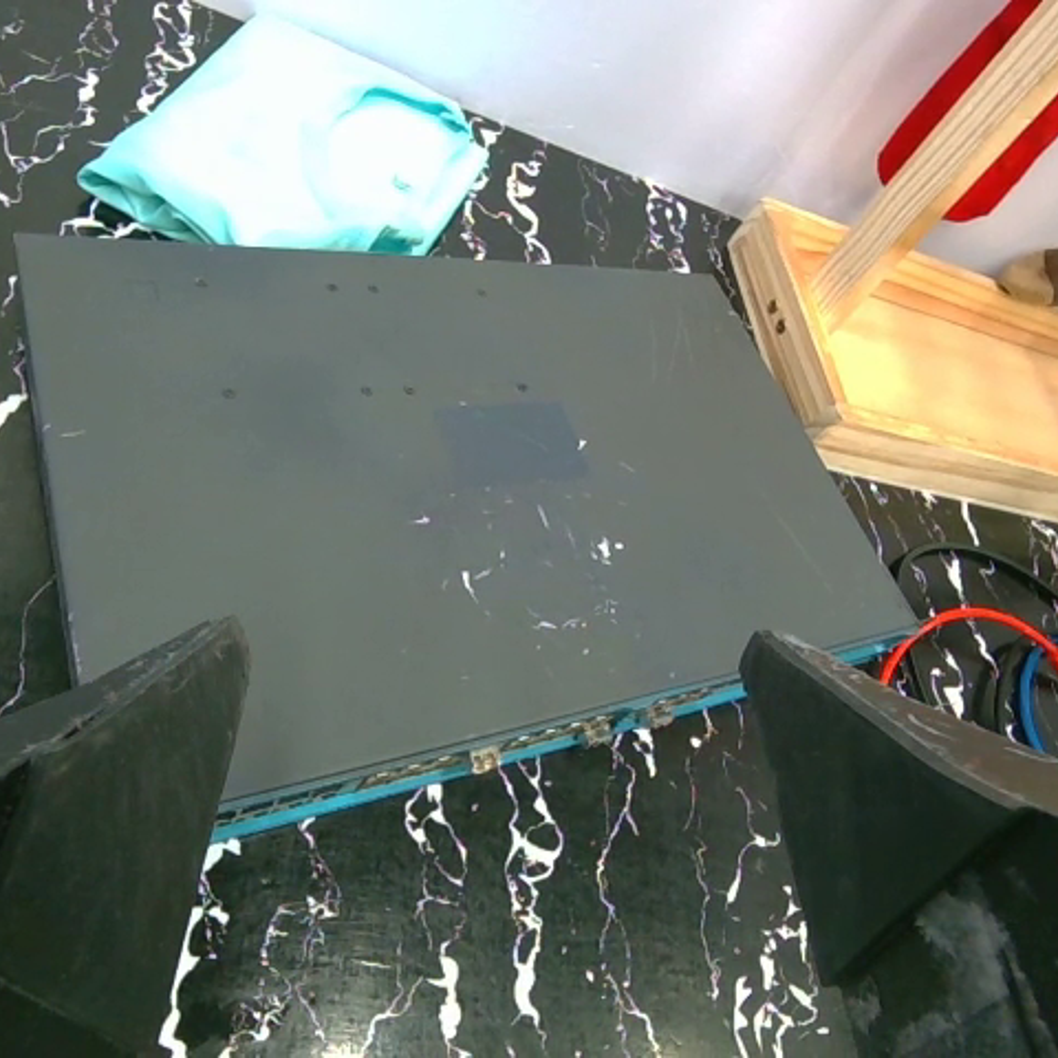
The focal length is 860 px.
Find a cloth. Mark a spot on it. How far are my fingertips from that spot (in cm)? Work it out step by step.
Where the fingertips would meet: pixel (501, 649), depth ≈ 14.9 cm
Cloth: pixel (296, 144), depth ≈ 54.1 cm
Ahead = object depth - fingertip depth = 54.1 - 14.9 = 39.2 cm
Right of the fingertips ≈ -13.5 cm
Down from the fingertips ≈ -26.8 cm
Total distance = √(ahead² + right² + down²) = √(39.2² + (-13.5)² + (-26.8)²) = 49.4 cm
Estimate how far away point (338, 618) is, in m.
0.359
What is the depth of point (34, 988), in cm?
8.1
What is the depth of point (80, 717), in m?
0.096
